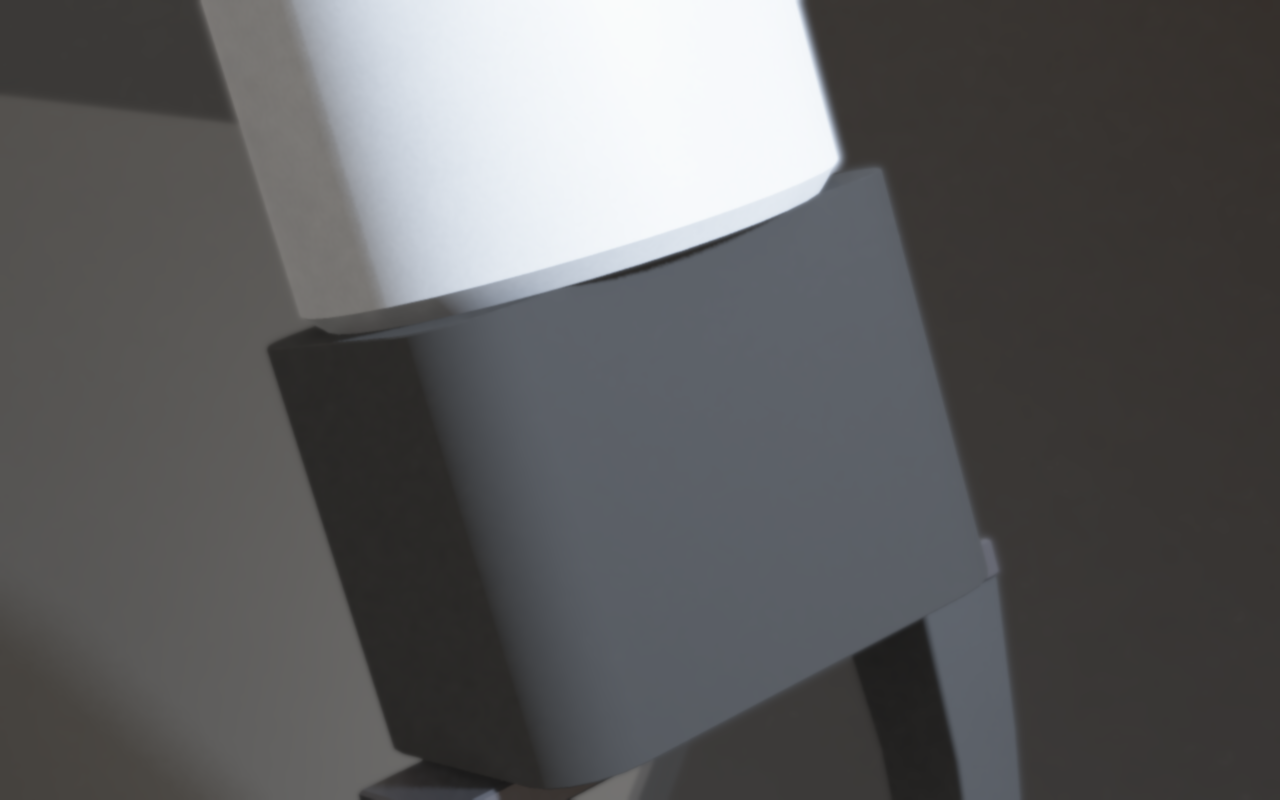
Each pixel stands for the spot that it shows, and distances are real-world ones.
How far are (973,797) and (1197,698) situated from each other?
1630 mm

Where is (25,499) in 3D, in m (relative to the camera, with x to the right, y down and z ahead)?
(-0.179, 0.029, 0.613)

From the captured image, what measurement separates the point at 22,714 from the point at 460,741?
11.94 inches

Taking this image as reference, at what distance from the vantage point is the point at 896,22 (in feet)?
10.007

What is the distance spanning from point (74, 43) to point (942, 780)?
2.920 m

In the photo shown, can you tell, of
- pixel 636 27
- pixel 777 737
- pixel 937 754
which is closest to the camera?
pixel 636 27

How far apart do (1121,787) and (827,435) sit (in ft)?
5.203

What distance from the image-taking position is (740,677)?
262 mm

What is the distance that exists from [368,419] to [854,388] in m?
0.063

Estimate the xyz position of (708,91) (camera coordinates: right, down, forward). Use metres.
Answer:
(0.008, -0.037, 0.249)

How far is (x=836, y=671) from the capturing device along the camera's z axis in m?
1.902

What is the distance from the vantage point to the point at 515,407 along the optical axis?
0.245 m

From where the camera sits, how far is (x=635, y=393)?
254 millimetres

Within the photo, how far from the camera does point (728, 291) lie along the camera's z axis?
26.2 cm

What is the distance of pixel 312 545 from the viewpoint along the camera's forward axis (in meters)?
0.593

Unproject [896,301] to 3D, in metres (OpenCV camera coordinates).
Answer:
(0.034, -0.013, 0.278)

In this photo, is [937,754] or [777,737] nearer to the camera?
[937,754]

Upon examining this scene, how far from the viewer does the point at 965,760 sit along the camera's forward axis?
1.010 feet

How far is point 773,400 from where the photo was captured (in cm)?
26.6

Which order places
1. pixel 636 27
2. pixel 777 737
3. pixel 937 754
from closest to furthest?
pixel 636 27 → pixel 937 754 → pixel 777 737
